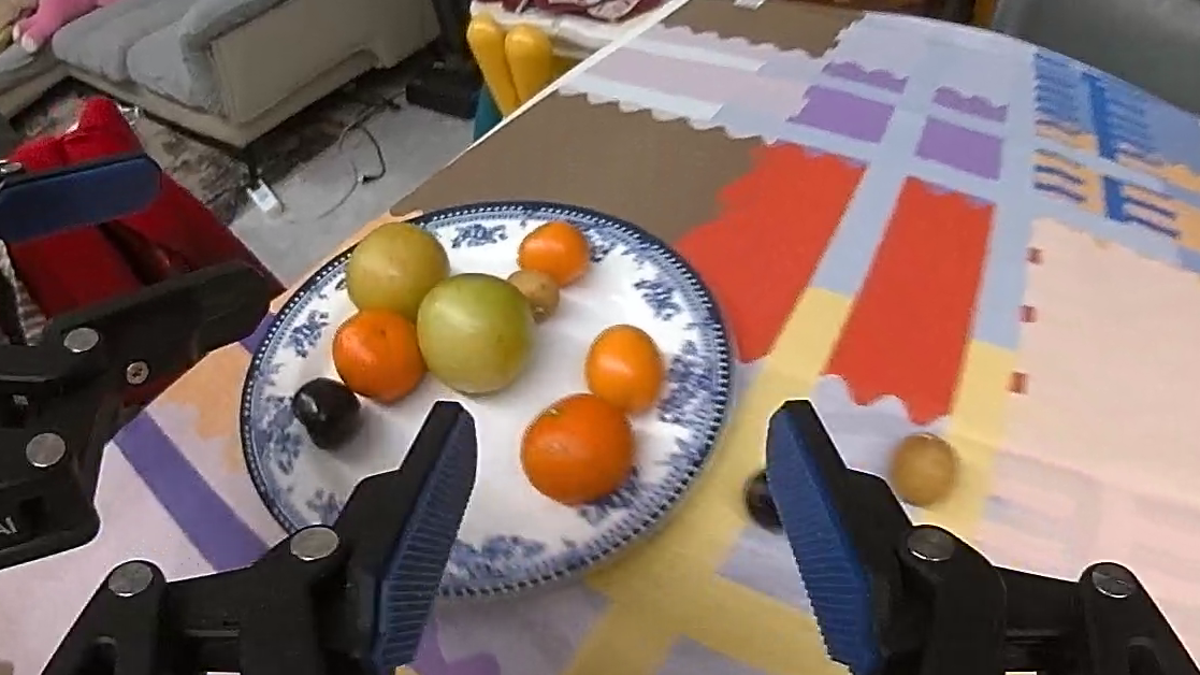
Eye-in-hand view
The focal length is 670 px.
I'm trying to figure out if the yellow-green fruit at (477,324) or the orange at (578,449) is closer to the camera. Which?
the orange

what depth is the blue-patterned white plate at (518,537) at
roughly 215 millimetres

With the gripper opened to 100 millimetres, will the yellow-green fruit at (477,324) fit between the fingers? Write 1 for yes and 0 for no.
1

From this photo, how wide is the orange at (578,449)?
roughly 40 millimetres

